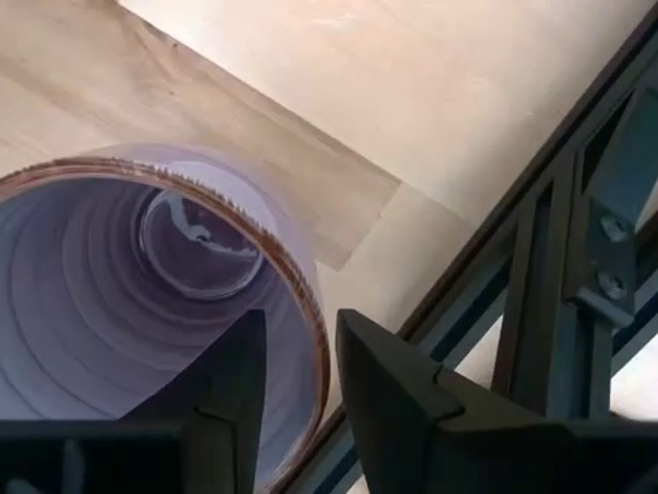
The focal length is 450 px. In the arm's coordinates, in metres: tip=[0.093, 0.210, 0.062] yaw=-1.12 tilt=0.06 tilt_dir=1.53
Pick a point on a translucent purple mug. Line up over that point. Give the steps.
Translucent purple mug: pixel (77, 302)
Spot straight below the gripper: (304, 231)
Error right in the picture ≈ -0.072 m
Error up in the picture ≈ -0.009 m
Picture right, in the arm's axes = (cos(yaw), sin(yaw)) = (cos(-1.12), sin(-1.12)) = (0.436, -0.900)
Picture up, in the arm's axes = (-sin(yaw), cos(yaw)) = (0.900, 0.436)
Move = error right · picture right + error up · picture up = -0.072 · (0.436, -0.900) + (-0.009) · (0.900, 0.436) = (-0.039, 0.061) m
New position = tip + move = (0.093, 0.210) + (-0.039, 0.061) = (0.054, 0.271) m
Length of the move = √((-0.039)² + 0.061²) = 0.072 m
Lined up to begin with (within 0.02 m)? 0.072 ≥ 0.02, so no
